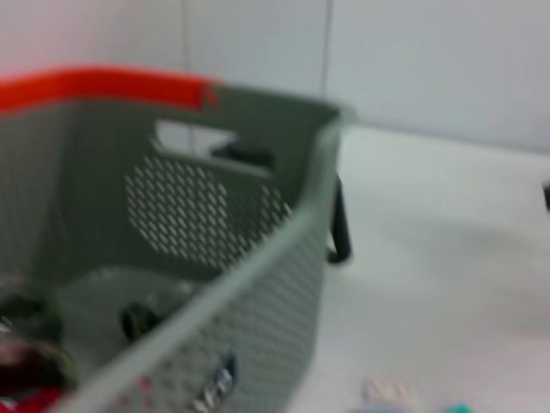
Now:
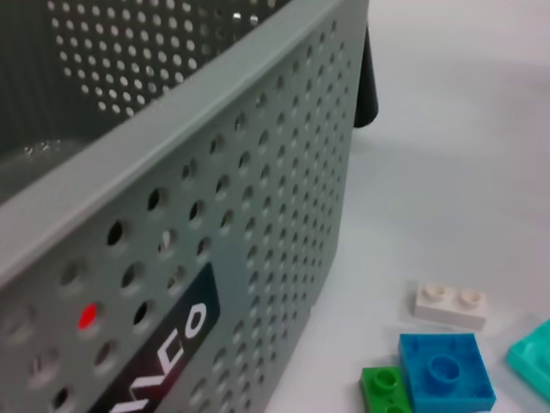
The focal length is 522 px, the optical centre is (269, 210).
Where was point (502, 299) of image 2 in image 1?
[426, 391]
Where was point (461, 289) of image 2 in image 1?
[397, 383]
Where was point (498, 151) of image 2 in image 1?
[436, 285]
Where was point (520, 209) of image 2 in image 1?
[446, 328]
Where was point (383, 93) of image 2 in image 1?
[357, 240]
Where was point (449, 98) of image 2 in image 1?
[404, 244]
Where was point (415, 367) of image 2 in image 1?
out of view
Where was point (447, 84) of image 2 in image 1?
[404, 234]
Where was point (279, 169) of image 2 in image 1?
[270, 307]
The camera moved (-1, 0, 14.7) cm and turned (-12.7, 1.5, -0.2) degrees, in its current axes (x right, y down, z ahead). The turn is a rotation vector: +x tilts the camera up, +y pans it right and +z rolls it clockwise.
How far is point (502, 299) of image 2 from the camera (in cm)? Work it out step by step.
In image 1: (426, 391)
Lens distortion: small
Corrected for the turn = (426, 391) rotated by (12.7, -1.5, 0.2) degrees = (403, 268)
Parallax in x = 403 - 502 = -99 px
Pixels from centre = 403 - 269 = 134 px
Depth = (focal length × move right - pixels from centre × move ahead) / parallax = (522 × (-1) - 134 × 14.7) / (-99) = (-522 - 1969.8) / (-99) = -2491.8 / (-99) = 25.2 cm
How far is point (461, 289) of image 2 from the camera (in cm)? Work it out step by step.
In image 1: (397, 383)
Lens distortion: small
Corrected for the turn = (397, 383) rotated by (12.7, -1.5, 0.2) degrees = (377, 261)
Parallax in x = 377 - 461 = -84 px
Pixels from centre = 377 - 269 = 108 px
Depth = (focal length × move right - pixels from centre × move ahead) / parallax = (522 × (-1) - 108 × 14.7) / (-84) = (-522 - 1587.6) / (-84) = -2109.6 / (-84) = 25.1 cm
